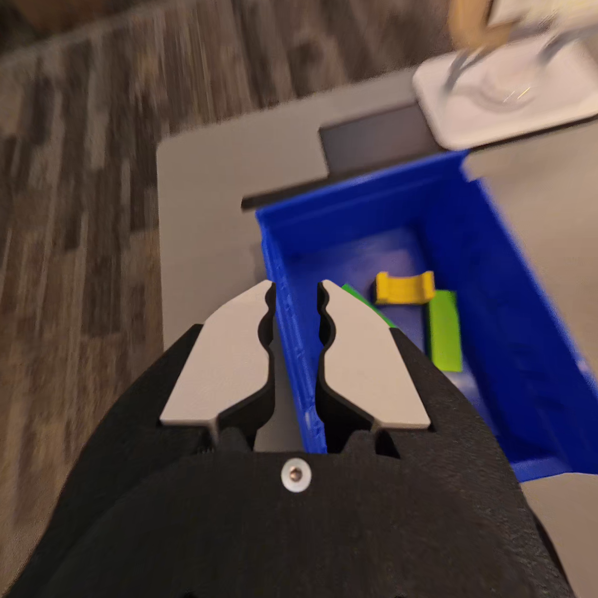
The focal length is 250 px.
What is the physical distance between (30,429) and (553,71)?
1.923m

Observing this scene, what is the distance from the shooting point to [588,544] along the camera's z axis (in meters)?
0.231

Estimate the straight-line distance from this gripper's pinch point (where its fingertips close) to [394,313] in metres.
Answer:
0.203

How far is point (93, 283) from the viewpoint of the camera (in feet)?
4.116

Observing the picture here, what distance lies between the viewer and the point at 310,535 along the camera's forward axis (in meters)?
0.042

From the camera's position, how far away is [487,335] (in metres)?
0.261

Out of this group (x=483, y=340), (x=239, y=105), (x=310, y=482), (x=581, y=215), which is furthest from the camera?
(x=239, y=105)

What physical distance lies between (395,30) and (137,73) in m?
1.613

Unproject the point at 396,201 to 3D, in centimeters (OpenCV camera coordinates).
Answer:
(11.0, -11.0, 28.3)

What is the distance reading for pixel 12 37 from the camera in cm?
198.5

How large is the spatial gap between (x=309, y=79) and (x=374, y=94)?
53.37 inches

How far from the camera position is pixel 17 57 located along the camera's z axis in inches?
74.81

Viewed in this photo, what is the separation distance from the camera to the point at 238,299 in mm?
109

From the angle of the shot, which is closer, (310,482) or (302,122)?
(310,482)

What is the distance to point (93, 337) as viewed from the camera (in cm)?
117.4

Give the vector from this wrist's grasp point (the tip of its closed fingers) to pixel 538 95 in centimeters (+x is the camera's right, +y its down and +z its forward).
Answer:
(34.1, -28.0, 21.1)

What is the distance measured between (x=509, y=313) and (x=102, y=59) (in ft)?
8.974

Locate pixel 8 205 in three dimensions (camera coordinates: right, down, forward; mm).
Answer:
(-1717, -552, 1485)

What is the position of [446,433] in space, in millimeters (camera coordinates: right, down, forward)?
(36, 33, 61)

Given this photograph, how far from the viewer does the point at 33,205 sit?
145.6 centimetres

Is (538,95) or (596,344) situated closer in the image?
(596,344)

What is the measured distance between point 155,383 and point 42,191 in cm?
213.8

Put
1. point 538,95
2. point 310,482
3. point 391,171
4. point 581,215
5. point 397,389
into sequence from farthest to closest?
point 538,95, point 581,215, point 391,171, point 397,389, point 310,482

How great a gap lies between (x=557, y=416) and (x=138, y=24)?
292.1 cm

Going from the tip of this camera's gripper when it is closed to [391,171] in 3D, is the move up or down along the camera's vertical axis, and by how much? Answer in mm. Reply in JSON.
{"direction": "up", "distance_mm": 116}

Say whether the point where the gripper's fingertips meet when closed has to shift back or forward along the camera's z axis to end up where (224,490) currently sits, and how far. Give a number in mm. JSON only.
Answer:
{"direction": "back", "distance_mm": 97}
